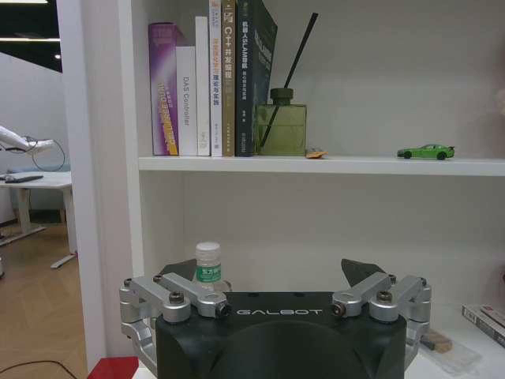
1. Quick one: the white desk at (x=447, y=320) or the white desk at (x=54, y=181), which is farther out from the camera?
The white desk at (x=54, y=181) is deeper.
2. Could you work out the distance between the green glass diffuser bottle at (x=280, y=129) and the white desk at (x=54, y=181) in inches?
Straight line: 119.5 inches.
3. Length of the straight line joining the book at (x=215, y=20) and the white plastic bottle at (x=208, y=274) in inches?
About 15.3 inches apart.
